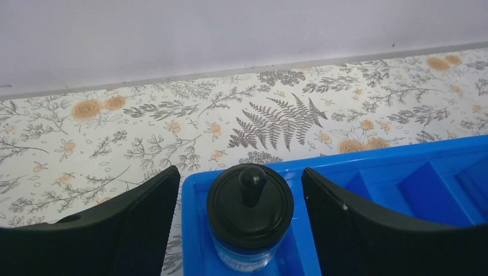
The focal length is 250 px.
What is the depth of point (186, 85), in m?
0.400
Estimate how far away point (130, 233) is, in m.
0.084
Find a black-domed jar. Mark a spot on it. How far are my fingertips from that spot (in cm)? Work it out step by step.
Where the fingertips would meet: pixel (241, 171), depth ≈ 14.9 cm
Black-domed jar: pixel (250, 215), depth ≈ 16.4 cm
Forward = object depth - fingertip depth = 16.4 - 14.9 = 1.5 cm
Right of the fingertips ≈ 0.5 cm
Down from the fingertips ≈ 3.1 cm
Straight-line distance = sqrt(forward^2 + right^2 + down^2) = sqrt(1.5^2 + 0.5^2 + 3.1^2) = 3.5 cm
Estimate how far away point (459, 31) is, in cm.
49.9
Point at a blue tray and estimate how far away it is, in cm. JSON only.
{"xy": [403, 172], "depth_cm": 27.4}
